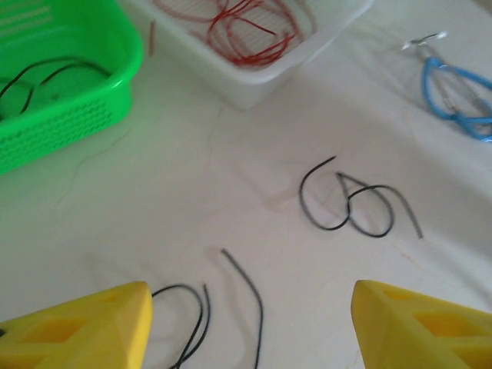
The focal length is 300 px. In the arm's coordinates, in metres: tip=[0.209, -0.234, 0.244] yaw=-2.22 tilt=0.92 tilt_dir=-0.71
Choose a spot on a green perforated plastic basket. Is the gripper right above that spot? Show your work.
Green perforated plastic basket: pixel (78, 124)
Going straight down, the gripper lands at: (232, 323)
Gap right in the image ≈ -0.174 m
Gap up in the image ≈ 0.197 m
Image right, in the arm's axes = (cos(yaw), sin(yaw)) = (cos(-2.22), sin(-2.22)) = (-0.605, -0.797)
Image up, in the arm's axes = (-sin(yaw), cos(yaw)) = (0.797, -0.605)
Move = gap right · image right + gap up · image up = -0.174 · (-0.605, -0.797) + 0.197 · (0.797, -0.605) = (0.262, 0.019) m
Goal = tip + move = (0.209, -0.234) + (0.262, 0.019) = (0.471, -0.215) m
Length of the move = √(0.262² + 0.019²) = 0.263 m
Lined up (within 0.02 m)? 0.263 ≥ 0.02, so no
